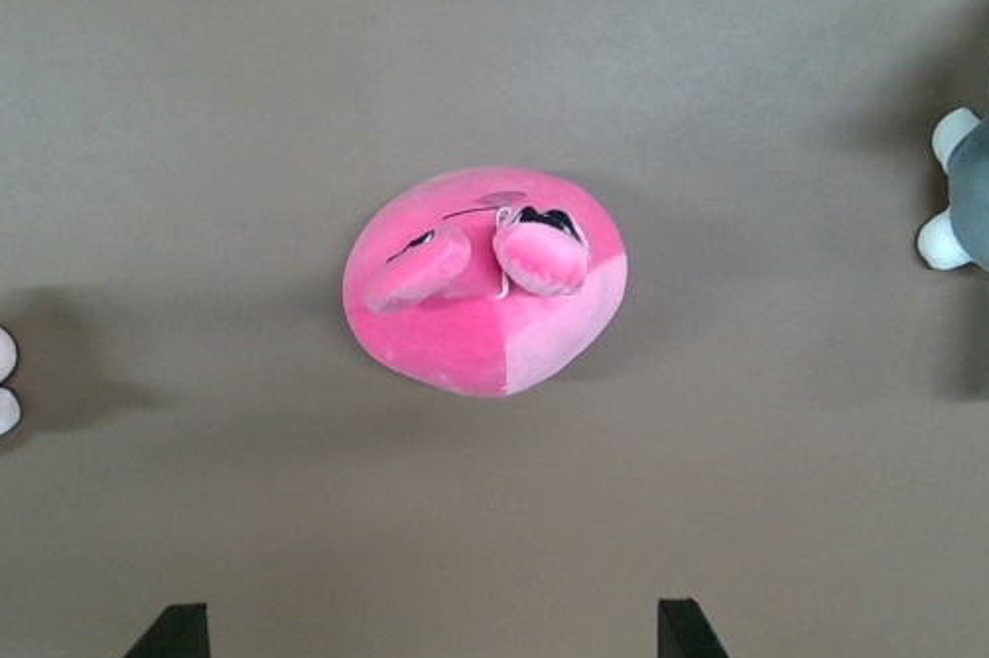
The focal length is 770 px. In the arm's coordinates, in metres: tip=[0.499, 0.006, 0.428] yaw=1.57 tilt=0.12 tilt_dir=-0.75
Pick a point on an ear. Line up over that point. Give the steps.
Ear: at (434, 257)
Spot straight below the gripper: (503, 338)
Gap right in the picture: about -0.031 m
Gap up in the picture: about 0.053 m
Picture right, in the arm's axes = (cos(yaw), sin(yaw)) = (cos(1.57), sin(1.57)) = (0.001, 1.000)
Picture up, in the arm's axes = (-sin(yaw), cos(yaw)) = (-1.000, 0.001)
Move = gap right * picture right + gap up * picture up = -0.031 * (0.001, 1.000) + 0.053 * (-1.000, 0.001) = (-0.053, -0.031) m
Target = tip + move = (0.499, 0.006) + (-0.053, -0.031) = (0.446, -0.025) m
Distance to move = sqrt((-0.053)^2 + (-0.031)^2) = 0.061 m
Already lined up (within 0.02 m)? 0.061 >= 0.02, so no
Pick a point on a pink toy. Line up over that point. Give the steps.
Pink toy: at (487, 274)
Spot straight below the gripper: (503, 338)
Gap right in the picture: about -0.008 m
Gap up in the picture: about 0.039 m
Picture right, in the arm's axes = (cos(yaw), sin(yaw)) = (cos(1.57), sin(1.57)) = (0.001, 1.000)
Picture up, in the arm's axes = (-sin(yaw), cos(yaw)) = (-1.000, 0.001)
Move = gap right * picture right + gap up * picture up = -0.008 * (0.001, 1.000) + 0.039 * (-1.000, 0.001) = (-0.039, -0.008) m
Target = tip + move = (0.499, 0.006) + (-0.039, -0.008) = (0.460, -0.002) m
Distance to move = sqrt((-0.039)^2 + (-0.008)^2) = 0.040 m
Already lined up (within 0.02 m)? 0.040 >= 0.02, so no
